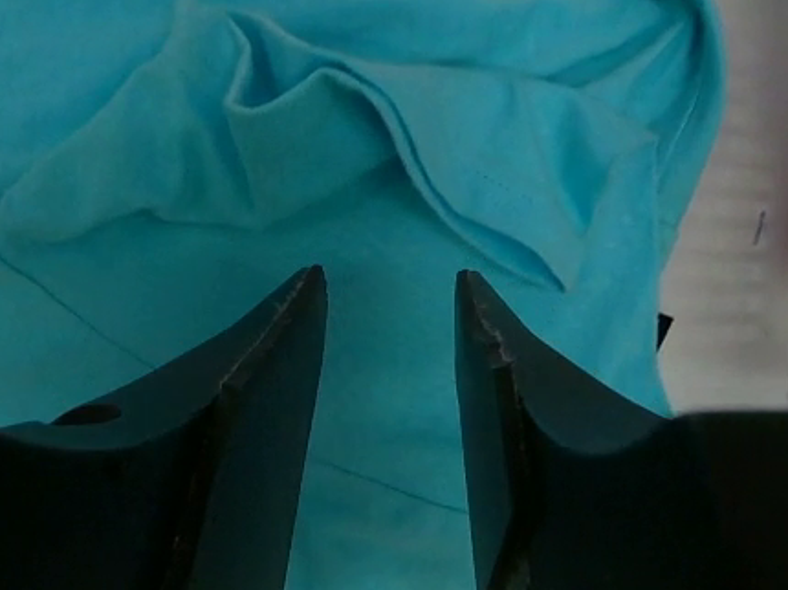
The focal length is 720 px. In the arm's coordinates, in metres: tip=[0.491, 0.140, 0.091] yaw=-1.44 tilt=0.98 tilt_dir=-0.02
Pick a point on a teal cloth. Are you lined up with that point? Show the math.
Teal cloth: pixel (101, 129)
Where the gripper would land, going straight down: (356, 282)
Error right in the image: about -0.065 m
Error up in the image: about 0.038 m
Image right, in the arm's axes = (cos(yaw), sin(yaw)) = (cos(-1.44), sin(-1.44)) = (0.130, -0.991)
Image up, in the arm's axes = (-sin(yaw), cos(yaw)) = (0.991, 0.130)
Move = error right * image right + error up * image up = -0.065 * (0.130, -0.991) + 0.038 * (0.991, 0.130) = (0.029, 0.069) m
Goal = tip + move = (0.491, 0.140) + (0.029, 0.069) = (0.520, 0.209) m
Distance to move = sqrt(0.029^2 + 0.069^2) = 0.075 m
Lined up (within 0.02 m)? 0.075 >= 0.02, so no
